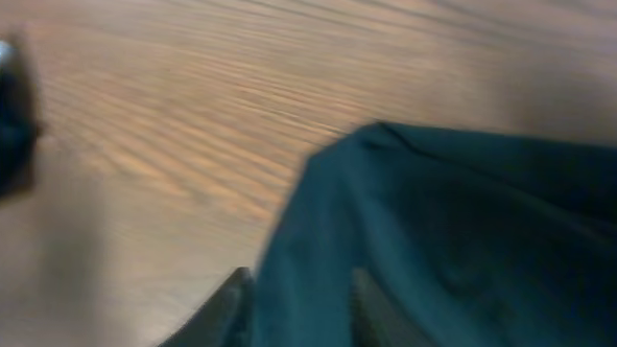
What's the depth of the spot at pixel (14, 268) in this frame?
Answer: Approx. 29.7 centimetres
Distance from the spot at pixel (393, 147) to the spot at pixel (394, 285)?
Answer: Approx. 10.0 centimetres
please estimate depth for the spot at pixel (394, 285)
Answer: Approx. 22.9 centimetres
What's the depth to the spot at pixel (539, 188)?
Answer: Approx. 23.1 centimetres
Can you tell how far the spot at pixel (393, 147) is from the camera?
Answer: Approx. 26.0 centimetres
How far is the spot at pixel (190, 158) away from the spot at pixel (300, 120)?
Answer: Approx. 10.2 centimetres
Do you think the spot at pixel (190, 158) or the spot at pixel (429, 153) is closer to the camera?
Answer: The spot at pixel (429, 153)
